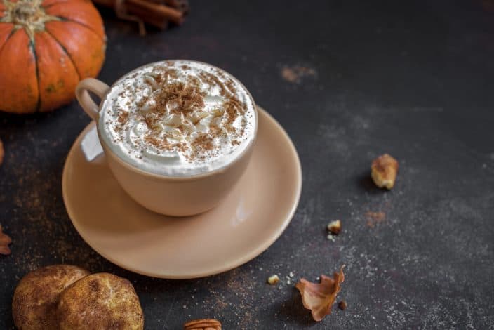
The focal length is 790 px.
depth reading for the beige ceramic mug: 0.474 metres
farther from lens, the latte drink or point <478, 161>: Point <478, 161>
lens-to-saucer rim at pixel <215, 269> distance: 0.493 metres
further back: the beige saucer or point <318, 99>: Point <318, 99>
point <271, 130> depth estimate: 0.568 metres
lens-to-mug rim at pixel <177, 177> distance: 0.468 metres
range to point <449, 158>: 0.610 metres
